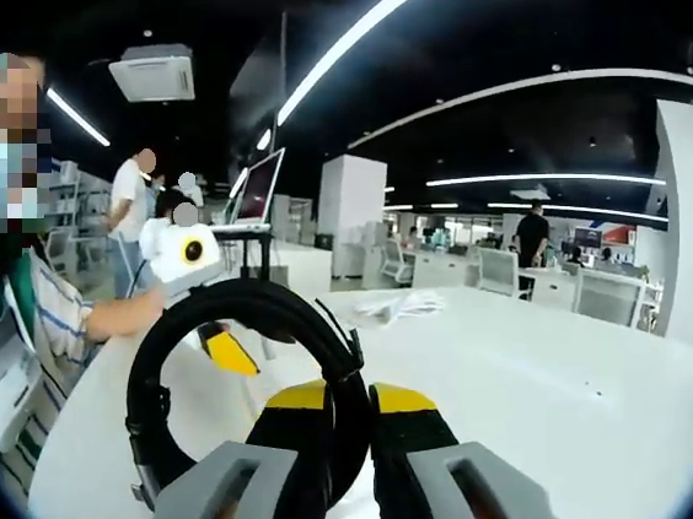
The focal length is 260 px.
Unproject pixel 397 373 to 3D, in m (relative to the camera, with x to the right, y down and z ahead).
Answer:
(0.068, 0.153, 0.321)

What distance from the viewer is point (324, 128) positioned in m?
3.96

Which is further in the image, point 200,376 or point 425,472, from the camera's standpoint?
point 200,376

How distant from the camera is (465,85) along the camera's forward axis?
2.19 metres

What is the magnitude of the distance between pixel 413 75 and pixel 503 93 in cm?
106.2

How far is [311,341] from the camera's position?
91mm

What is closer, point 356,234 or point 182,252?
point 182,252

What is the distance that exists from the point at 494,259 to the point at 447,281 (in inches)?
27.26

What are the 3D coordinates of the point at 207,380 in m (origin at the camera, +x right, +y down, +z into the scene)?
(-0.162, 0.138, 0.245)

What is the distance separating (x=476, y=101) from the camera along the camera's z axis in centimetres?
245.9

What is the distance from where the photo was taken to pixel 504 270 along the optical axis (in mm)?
1968

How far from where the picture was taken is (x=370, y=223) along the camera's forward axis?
4480mm

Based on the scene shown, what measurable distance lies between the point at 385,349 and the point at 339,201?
452.4 centimetres

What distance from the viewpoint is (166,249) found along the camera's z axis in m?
0.22

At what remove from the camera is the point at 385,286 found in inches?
148.29

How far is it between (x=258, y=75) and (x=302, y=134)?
390.7 cm

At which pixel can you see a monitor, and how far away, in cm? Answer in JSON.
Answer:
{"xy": [253, 190], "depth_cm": 87.7}

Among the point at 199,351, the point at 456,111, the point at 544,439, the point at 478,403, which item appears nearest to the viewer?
the point at 544,439
